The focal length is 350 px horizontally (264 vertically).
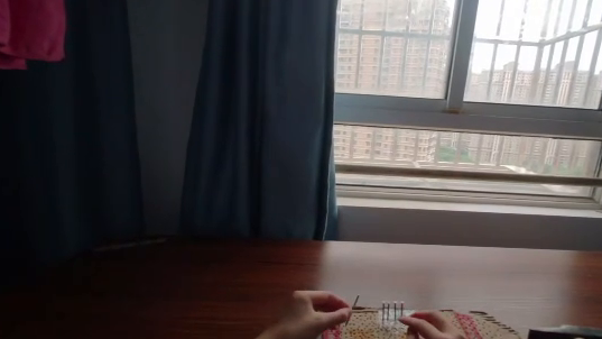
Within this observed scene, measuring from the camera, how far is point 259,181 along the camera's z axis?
2.984 ft

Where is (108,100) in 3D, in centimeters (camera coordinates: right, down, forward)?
(-41.2, -20.9, 88.3)

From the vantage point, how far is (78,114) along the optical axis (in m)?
0.87

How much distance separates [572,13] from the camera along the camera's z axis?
1.18 m

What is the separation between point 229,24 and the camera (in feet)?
2.60

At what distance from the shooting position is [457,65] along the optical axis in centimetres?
94.5

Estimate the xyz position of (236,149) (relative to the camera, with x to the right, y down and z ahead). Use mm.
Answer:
(-145, -65, 898)

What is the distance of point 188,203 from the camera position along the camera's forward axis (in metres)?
1.05

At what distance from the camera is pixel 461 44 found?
89.7cm

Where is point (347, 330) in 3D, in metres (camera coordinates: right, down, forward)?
(0.071, 0.297, 0.518)

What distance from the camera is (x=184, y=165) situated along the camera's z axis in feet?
3.46

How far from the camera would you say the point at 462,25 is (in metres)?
0.88
